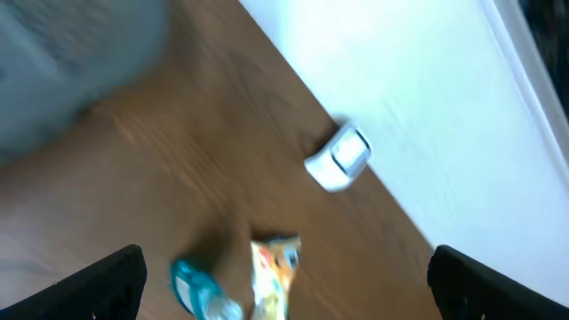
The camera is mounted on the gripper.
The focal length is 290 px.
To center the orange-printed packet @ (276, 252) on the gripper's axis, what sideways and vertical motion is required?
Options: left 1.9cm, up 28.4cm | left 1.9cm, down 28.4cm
left 1.9cm, down 28.4cm
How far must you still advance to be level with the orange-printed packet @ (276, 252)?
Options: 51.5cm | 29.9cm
29.9cm
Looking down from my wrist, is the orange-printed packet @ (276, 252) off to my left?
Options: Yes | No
Yes
